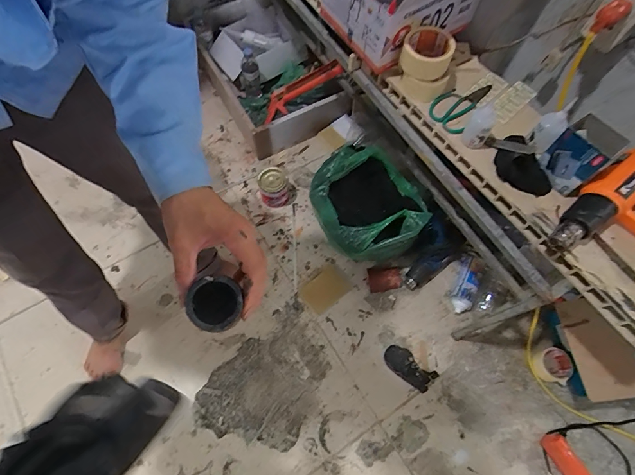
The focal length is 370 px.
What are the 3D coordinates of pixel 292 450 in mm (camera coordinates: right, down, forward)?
(-65, 560, 969)

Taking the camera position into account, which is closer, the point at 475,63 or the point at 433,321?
the point at 475,63

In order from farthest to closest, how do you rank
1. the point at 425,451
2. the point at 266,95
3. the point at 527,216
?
the point at 266,95, the point at 425,451, the point at 527,216

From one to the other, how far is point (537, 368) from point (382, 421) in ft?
1.56

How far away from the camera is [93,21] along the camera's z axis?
0.36 metres

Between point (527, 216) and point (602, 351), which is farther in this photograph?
point (602, 351)

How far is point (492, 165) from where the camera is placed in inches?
29.05

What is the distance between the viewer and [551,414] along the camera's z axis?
102.3 centimetres

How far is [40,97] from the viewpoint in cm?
46.3

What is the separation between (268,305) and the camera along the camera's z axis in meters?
1.12

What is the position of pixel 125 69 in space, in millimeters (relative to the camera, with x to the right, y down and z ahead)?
(-186, -163, 358)

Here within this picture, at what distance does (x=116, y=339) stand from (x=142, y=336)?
0.07 meters

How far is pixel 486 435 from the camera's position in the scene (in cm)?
101.0

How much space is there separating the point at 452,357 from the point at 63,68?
1093 mm

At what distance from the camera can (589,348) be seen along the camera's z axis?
915 mm

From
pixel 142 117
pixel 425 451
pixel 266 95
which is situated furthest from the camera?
pixel 266 95

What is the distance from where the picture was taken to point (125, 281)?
1135mm

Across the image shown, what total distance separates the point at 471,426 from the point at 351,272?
53.7 cm

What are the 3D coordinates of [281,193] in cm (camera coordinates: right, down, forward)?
(-11.2, -13.8, 115.9)

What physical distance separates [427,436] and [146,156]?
3.256ft

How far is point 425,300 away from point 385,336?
0.565 feet

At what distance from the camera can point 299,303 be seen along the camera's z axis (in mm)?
1125

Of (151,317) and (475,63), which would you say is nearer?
(475,63)
